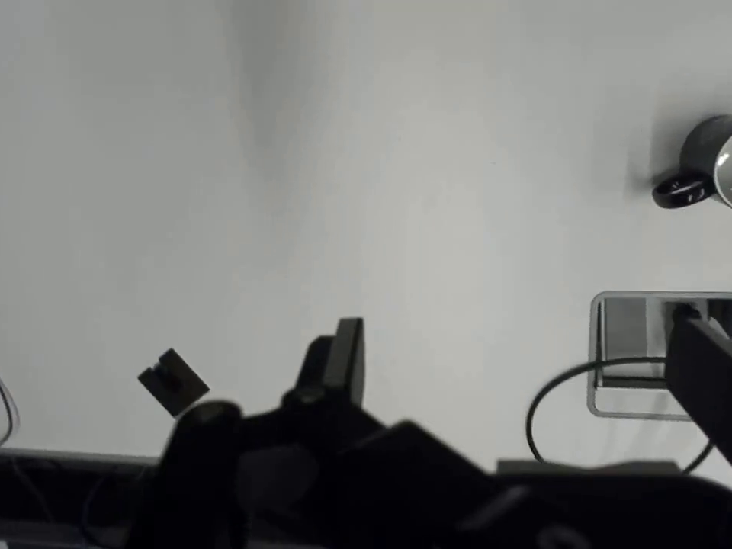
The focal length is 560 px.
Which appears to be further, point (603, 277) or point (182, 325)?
point (182, 325)

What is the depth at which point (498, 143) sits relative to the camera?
60.2 centimetres

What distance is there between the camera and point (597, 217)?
1.965 ft

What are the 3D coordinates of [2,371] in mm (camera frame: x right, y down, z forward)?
(-529, 143, 867)

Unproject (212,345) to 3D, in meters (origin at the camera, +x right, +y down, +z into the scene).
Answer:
(-0.203, 0.094, 0.765)

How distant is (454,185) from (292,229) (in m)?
0.20

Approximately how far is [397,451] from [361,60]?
0.58 m

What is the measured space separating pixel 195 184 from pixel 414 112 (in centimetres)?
28.5

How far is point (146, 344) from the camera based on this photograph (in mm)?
791

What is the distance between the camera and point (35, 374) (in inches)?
33.59

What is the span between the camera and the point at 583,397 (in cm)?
66.4

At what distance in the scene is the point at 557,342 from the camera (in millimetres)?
652

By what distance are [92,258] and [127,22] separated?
0.990ft

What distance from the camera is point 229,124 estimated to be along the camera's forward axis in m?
0.67

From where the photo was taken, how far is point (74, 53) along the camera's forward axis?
2.282ft

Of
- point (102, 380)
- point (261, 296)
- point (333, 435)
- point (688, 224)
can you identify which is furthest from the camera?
point (102, 380)

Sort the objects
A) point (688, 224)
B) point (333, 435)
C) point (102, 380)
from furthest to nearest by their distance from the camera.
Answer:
point (102, 380) > point (688, 224) > point (333, 435)

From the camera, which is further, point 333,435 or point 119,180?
point 119,180

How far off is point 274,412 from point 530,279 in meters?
0.56

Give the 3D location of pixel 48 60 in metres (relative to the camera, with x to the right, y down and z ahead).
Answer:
(-0.379, -0.257, 0.707)

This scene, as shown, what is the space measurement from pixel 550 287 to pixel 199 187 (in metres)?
0.44

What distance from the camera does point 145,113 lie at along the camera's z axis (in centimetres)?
69.5

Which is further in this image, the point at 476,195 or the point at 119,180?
the point at 119,180
